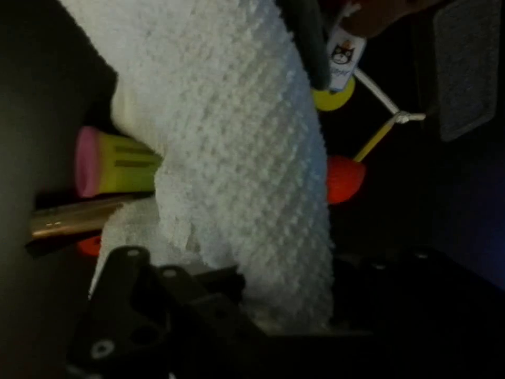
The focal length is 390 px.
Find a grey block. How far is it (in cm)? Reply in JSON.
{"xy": [466, 69], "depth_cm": 31.0}
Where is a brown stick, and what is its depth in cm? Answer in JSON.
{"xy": [74, 218], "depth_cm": 31.3}
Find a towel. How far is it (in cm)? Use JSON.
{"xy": [242, 158], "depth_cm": 12.7}
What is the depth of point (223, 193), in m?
0.130
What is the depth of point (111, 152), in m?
0.271
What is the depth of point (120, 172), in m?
0.278
